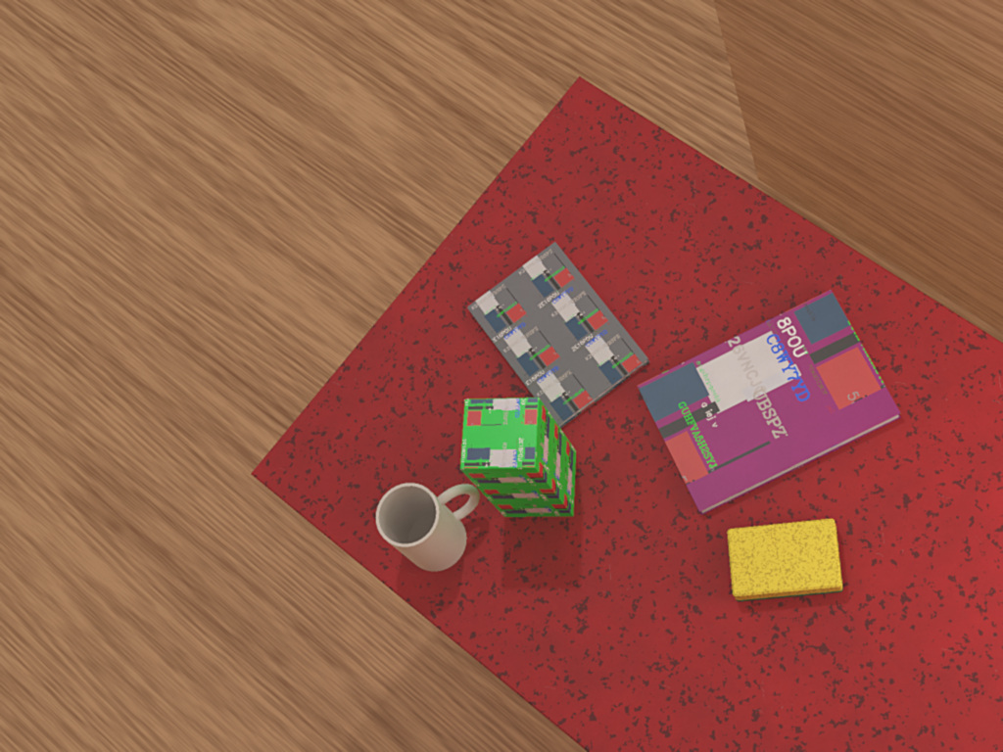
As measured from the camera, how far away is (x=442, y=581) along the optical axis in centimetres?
186.6

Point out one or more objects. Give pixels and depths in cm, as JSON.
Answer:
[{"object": "book", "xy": [557, 335], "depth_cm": 191.6}, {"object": "box", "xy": [518, 457], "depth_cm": 169.8}]

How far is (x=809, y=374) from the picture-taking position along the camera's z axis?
1829 millimetres

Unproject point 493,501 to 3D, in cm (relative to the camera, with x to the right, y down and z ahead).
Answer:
(-0.9, 12.9, 181.7)

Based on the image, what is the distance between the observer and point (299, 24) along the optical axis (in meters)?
2.985

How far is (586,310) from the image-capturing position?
191.7 centimetres

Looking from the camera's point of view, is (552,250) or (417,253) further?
(417,253)

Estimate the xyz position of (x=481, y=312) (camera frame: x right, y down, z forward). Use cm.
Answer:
(-2.2, -6.9, 194.7)

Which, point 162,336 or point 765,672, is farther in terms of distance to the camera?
point 162,336

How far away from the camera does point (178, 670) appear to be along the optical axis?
2649 millimetres

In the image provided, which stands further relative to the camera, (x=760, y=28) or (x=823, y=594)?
(x=760, y=28)

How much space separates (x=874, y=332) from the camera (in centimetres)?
184.3

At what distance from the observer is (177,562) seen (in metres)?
2.708

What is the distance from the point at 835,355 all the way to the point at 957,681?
350mm

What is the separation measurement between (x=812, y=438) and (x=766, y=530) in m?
0.110

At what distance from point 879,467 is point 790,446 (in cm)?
9.1

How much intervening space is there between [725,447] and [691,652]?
8.36 inches

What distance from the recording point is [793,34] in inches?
83.98
